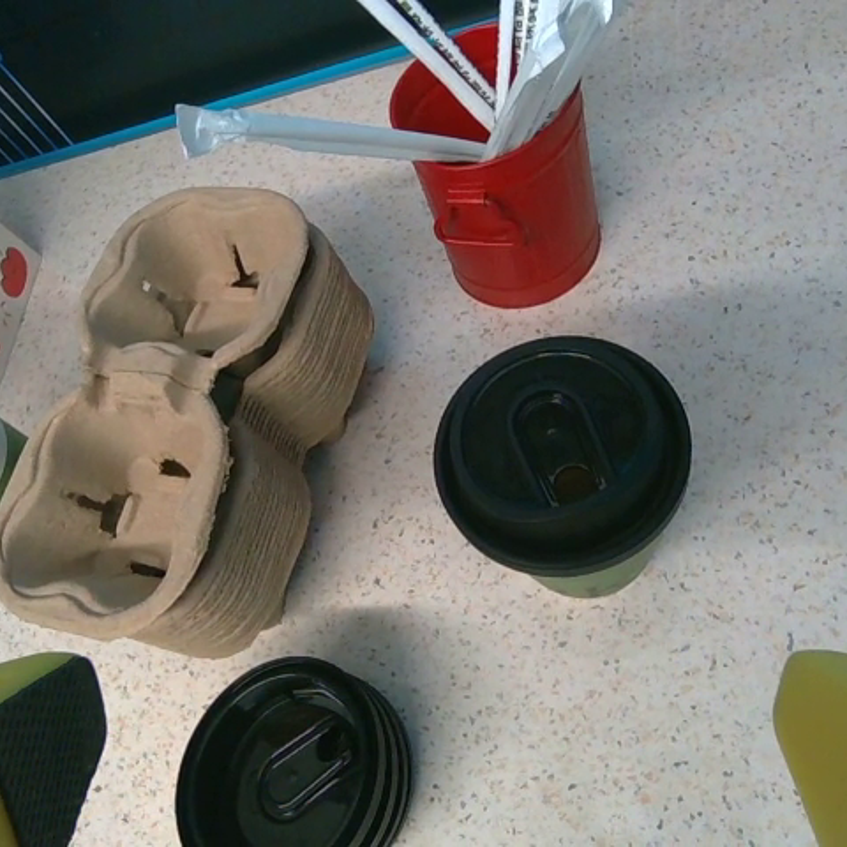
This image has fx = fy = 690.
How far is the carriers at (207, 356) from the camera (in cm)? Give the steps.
Actual size ≈ 20.9 cm
Edge pixels: (111, 639), (265, 190)
Apparent size = √((265 - 111)² + (639 - 190)²) = 475 px
Distance from the camera = focal length × actual size / apparent size = 690 × 20.9 / 475 = 30.4 cm
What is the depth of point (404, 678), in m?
0.333
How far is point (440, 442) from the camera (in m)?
0.255
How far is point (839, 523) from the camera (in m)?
0.304
